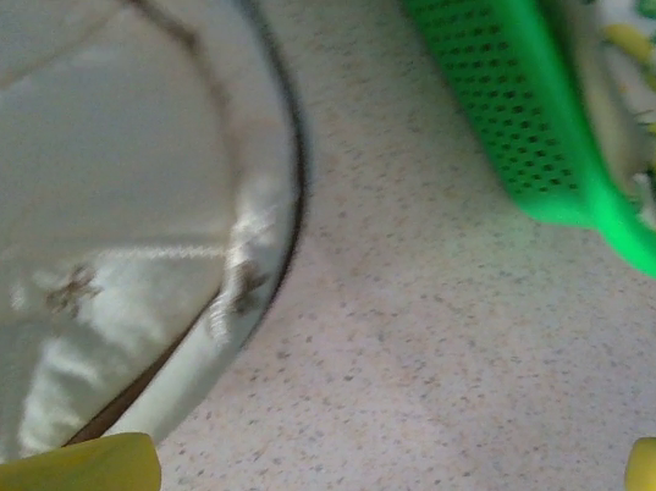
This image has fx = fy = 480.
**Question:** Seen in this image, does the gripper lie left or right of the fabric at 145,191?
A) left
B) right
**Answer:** B

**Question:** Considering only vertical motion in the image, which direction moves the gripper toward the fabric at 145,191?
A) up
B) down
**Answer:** A

